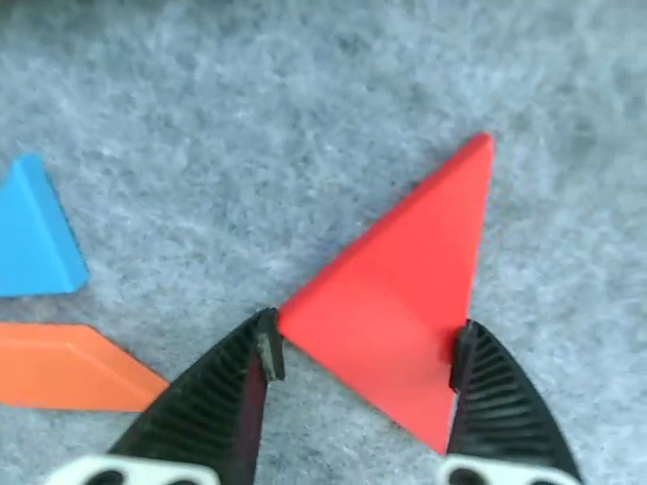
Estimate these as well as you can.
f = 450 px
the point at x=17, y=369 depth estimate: 5 inches
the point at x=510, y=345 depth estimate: 5 inches
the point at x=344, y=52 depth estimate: 4 inches
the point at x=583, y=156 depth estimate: 4 inches
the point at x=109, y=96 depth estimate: 4 inches
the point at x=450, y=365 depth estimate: 5 inches
